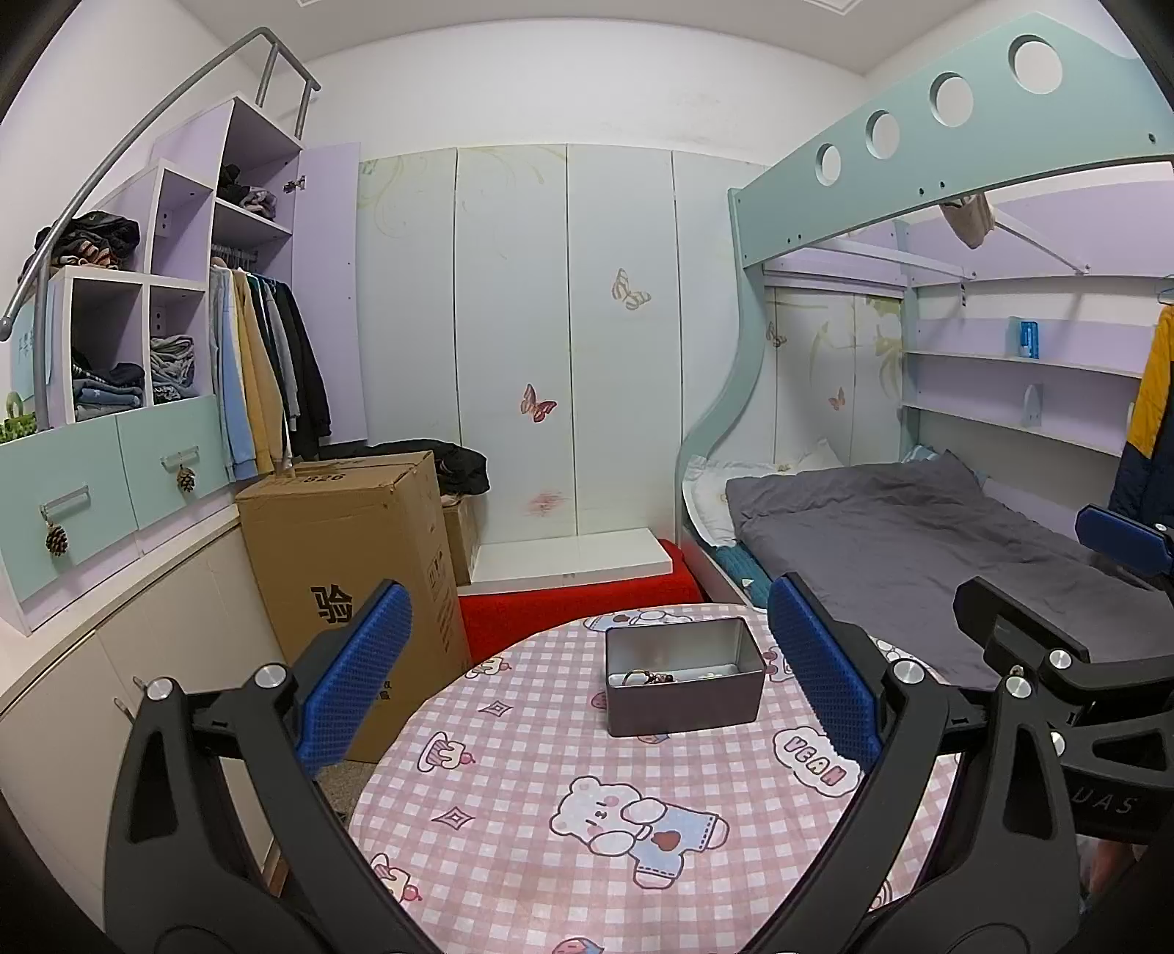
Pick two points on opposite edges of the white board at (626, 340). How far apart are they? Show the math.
True size ≈ 38.2 cm
Opposite edges: (571, 343), (679, 339)
Size in pixels = √((679 - 571)² + (343 - 339)²) = 108 px
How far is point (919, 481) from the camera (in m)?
1.331
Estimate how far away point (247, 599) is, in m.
0.793
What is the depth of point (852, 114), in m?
0.708
